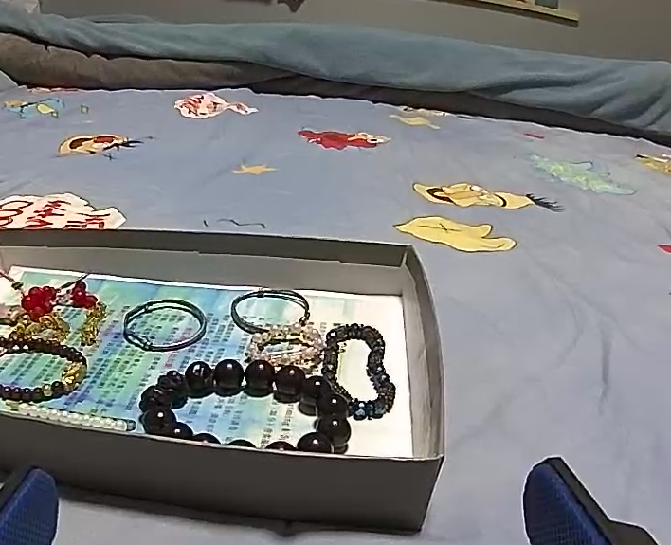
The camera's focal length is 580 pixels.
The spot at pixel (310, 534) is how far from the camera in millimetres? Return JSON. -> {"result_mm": 186}
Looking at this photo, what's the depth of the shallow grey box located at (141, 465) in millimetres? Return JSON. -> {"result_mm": 186}
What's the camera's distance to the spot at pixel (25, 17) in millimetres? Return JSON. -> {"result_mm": 1168}
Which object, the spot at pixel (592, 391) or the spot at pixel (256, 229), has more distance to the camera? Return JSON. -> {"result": "spot at pixel (256, 229)"}
